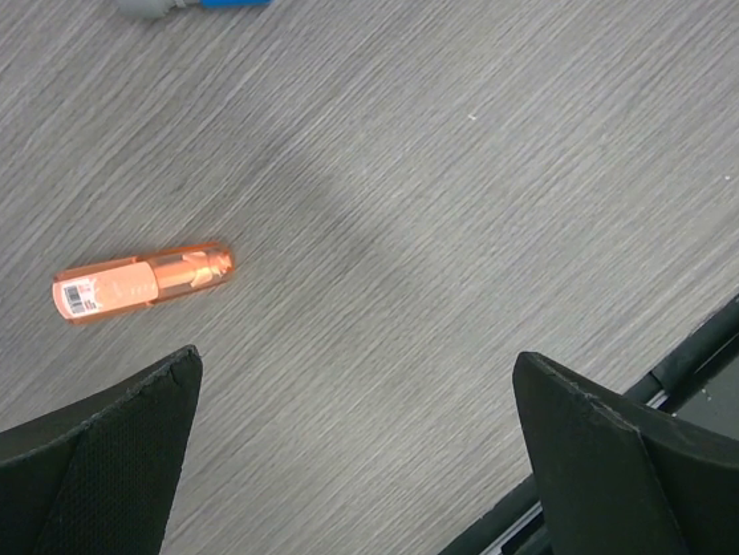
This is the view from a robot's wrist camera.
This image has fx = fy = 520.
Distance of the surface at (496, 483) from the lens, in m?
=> 0.297 meters.
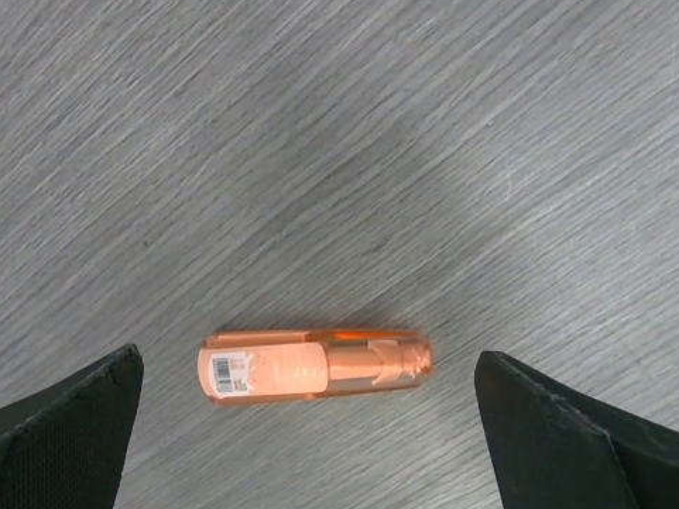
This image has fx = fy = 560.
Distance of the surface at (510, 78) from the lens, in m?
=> 0.187 meters.
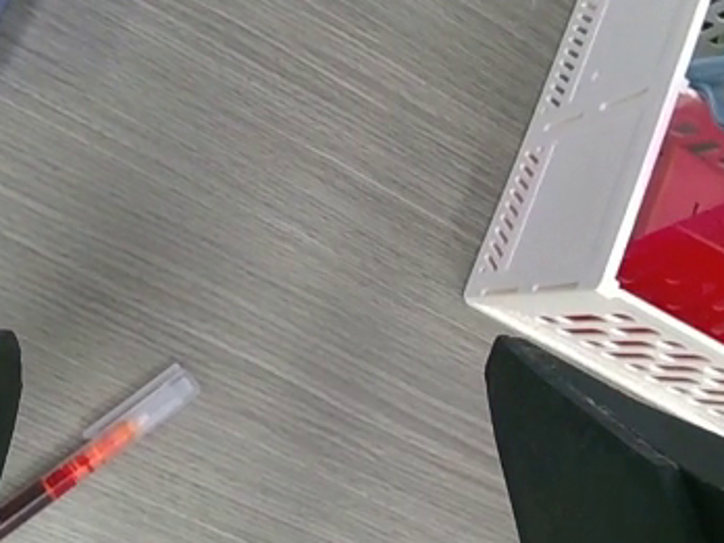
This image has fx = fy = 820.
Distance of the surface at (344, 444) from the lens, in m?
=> 0.334 meters.
